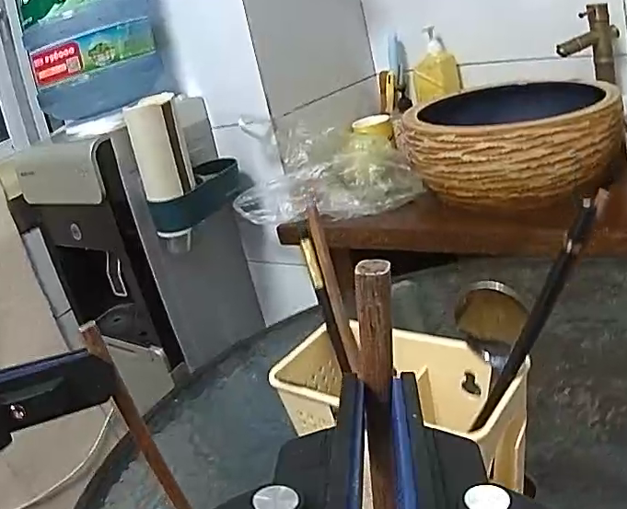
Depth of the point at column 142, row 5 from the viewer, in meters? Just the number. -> 0.985
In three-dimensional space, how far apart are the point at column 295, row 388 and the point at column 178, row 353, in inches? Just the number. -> 32.0
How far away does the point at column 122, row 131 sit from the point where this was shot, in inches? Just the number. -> 36.6
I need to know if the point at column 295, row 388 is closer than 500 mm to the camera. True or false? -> true
